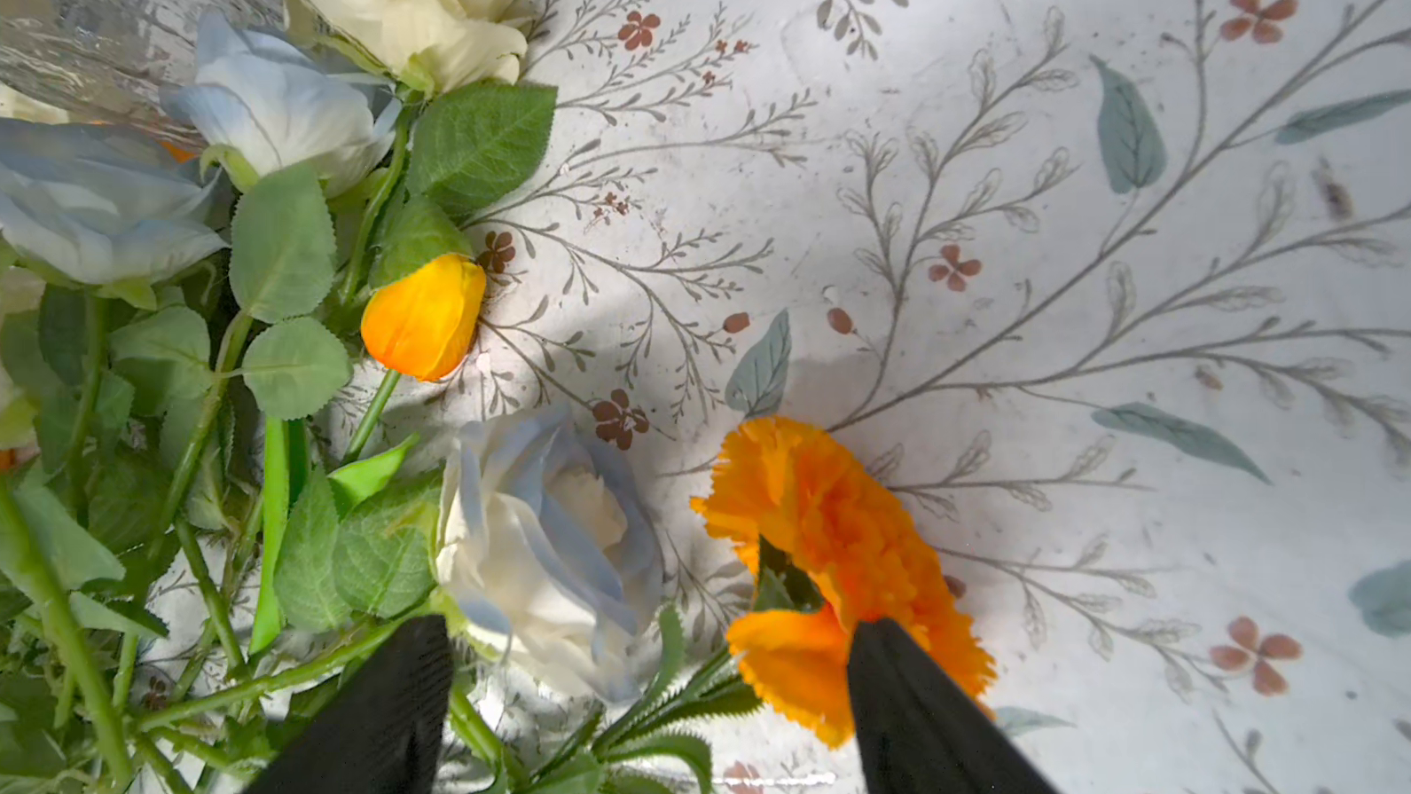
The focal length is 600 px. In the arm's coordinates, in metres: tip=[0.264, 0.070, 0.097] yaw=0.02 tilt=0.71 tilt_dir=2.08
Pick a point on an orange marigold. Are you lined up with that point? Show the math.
Orange marigold: pixel (825, 517)
Where the gripper would land if lowered straight down: (748, 556)
Error right in the image ~ 0.020 m
Error up in the image ~ 0.013 m
Image right, in the arm's axes = (cos(yaw), sin(yaw)) = (cos(0.02), sin(0.02)) = (1.000, 0.020)
Image up, in the arm's axes = (-sin(yaw), cos(yaw)) = (-0.020, 1.000)
Move = error right * image right + error up * image up = 0.020 * (1.000, 0.020) + 0.013 * (-0.020, 1.000) = (0.020, 0.013) m
Target = tip + move = (0.264, 0.070) + (0.020, 0.013) = (0.284, 0.083) m
Distance to move = sqrt(0.020**2 + 0.013**2) = 0.024 m
Lined up (within 0.02 m)? 0.024 >= 0.02, so no
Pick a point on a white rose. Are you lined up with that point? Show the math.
White rose: pixel (548, 552)
Where the gripper would land if lowered straight down: (748, 556)
Error right in the image ~ -0.047 m
Error up in the image ~ 0.001 m
Image right, in the arm's axes = (cos(yaw), sin(yaw)) = (cos(0.02), sin(0.02)) = (1.000, 0.020)
Image up, in the arm's axes = (-sin(yaw), cos(yaw)) = (-0.020, 1.000)
Move = error right * image right + error up * image up = -0.047 * (1.000, 0.020) + 0.001 * (-0.020, 1.000) = (-0.047, 0.000) m
Target = tip + move = (0.264, 0.070) + (-0.047, 0.000) = (0.217, 0.070) m
Distance to move = sqrt((-0.047)**2 + 0.000**2) = 0.047 m
Lined up (within 0.02 m)? 0.047 >= 0.02, so no
